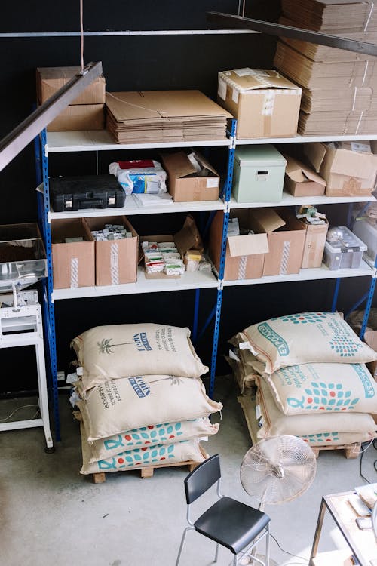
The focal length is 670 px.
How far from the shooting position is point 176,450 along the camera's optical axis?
15.9 ft

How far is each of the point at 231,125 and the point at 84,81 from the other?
179 centimetres

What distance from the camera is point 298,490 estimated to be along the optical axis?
369cm

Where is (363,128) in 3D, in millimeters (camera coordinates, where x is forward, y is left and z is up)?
(4832, -1263, 1116)

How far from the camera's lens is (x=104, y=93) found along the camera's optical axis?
4602 mm

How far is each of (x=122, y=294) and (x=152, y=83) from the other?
1680 mm

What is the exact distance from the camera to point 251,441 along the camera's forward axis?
5355 mm

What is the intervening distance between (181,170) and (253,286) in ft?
4.83

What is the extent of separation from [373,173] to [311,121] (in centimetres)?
68

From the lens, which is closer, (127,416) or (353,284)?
(127,416)

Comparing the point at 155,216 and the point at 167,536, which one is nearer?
the point at 167,536

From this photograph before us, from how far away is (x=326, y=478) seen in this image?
5.07m

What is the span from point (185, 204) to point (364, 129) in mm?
1416

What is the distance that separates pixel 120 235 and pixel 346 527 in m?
2.50

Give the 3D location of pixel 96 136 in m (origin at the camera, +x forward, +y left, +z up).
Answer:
(4.59, 0.63, 1.00)

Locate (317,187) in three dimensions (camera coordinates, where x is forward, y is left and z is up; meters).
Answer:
(5.01, -0.96, 0.72)

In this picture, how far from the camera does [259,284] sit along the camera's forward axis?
19.0ft

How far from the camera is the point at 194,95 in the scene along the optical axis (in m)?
4.87

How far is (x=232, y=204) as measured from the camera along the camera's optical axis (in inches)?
191

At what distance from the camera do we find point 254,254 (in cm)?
507
